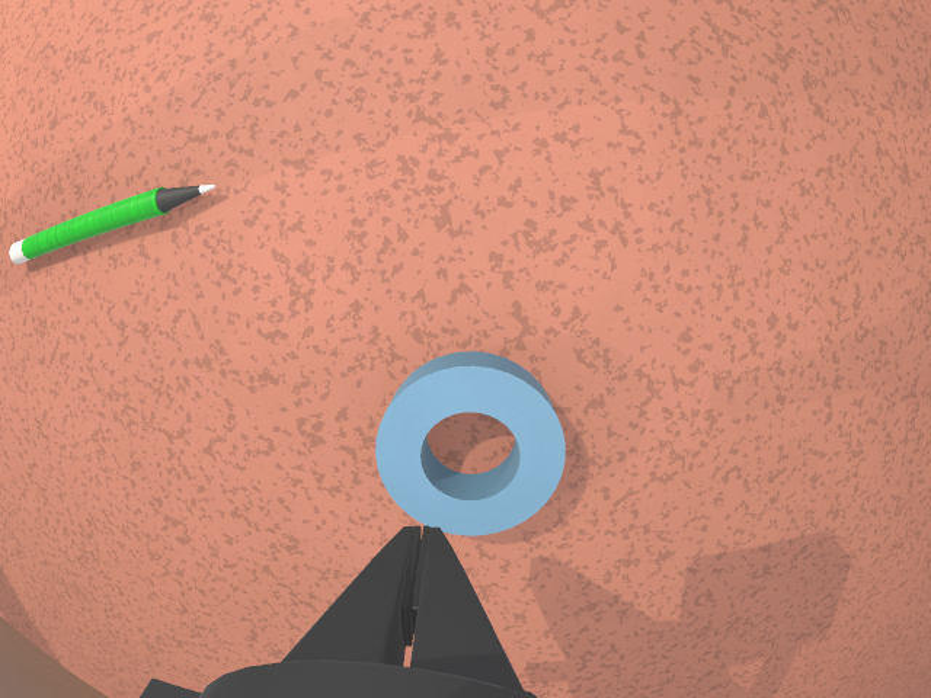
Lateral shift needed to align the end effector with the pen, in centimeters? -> 12.9 cm to the left.
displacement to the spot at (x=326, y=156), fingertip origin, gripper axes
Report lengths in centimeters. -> 3.6 cm to the left, 10.5 cm up, 5.7 cm forward.
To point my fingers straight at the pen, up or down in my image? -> Up.
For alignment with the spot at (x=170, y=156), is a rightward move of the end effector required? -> Nope.
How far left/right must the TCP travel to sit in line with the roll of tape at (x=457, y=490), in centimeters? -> 0.8 cm to the right.
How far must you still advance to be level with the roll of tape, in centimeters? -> 4.4 cm.
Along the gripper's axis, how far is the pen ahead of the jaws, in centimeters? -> 4.9 cm.
